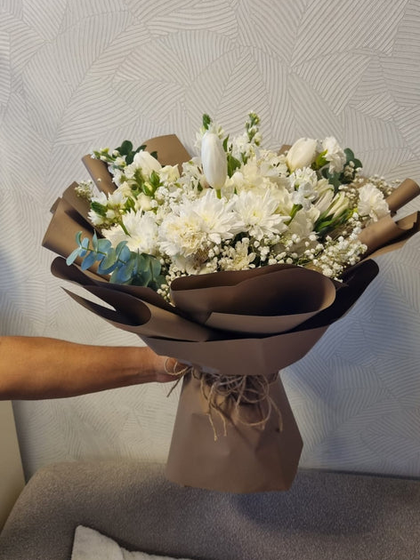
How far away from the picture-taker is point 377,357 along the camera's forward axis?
116 centimetres

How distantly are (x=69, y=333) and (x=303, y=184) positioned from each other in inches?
31.5

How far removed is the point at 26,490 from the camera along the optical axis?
123 cm

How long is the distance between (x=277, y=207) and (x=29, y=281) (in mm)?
788

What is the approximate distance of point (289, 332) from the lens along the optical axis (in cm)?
64

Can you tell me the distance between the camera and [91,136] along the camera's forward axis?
1.09 meters

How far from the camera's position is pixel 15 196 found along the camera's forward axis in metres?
1.15

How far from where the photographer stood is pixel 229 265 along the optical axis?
2.12 feet

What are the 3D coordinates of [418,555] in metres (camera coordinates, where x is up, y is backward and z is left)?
(-0.60, -1.05, -0.45)

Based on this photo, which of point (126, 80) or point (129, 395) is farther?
point (129, 395)

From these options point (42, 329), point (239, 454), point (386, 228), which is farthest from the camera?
point (42, 329)

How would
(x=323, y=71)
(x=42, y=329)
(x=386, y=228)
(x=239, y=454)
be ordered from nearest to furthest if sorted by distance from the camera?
(x=386, y=228) < (x=239, y=454) < (x=323, y=71) < (x=42, y=329)

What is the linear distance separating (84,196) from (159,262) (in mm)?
241

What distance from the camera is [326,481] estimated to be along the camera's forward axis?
1.20 m

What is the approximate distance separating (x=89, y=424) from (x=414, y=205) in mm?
996

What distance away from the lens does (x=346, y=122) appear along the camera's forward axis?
3.34ft

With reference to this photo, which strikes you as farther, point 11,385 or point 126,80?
point 126,80

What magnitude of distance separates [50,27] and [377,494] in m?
1.28

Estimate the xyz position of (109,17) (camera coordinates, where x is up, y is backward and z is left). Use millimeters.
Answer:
(538, -1018, 205)

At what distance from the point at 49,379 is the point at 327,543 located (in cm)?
72

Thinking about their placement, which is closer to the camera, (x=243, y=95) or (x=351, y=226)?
(x=351, y=226)

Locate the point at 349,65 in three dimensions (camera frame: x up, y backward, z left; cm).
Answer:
(43, -99, -28)

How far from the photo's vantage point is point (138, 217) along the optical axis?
67 centimetres
